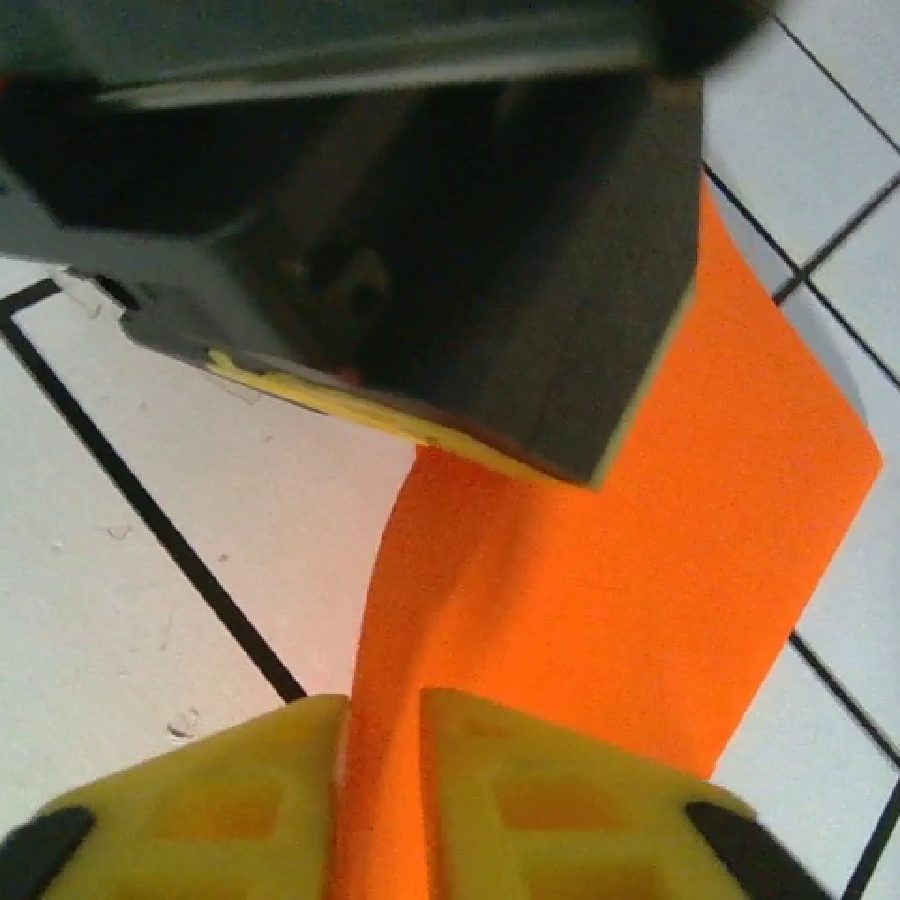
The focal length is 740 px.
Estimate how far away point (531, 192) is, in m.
0.07
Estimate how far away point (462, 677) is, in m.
0.14
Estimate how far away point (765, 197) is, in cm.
23.5
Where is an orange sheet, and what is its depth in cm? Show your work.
Position in the image: (627, 610)
Edges: (436, 452), (714, 763)
Size in pixels = sqrt((714 - 436)^2 + (763 - 452)^2) = 417 px
True size ≈ 8.7 cm
Distance from the camera = focal length * true size / size in pixels = 740 * 8.7 / 417 = 15.4 cm
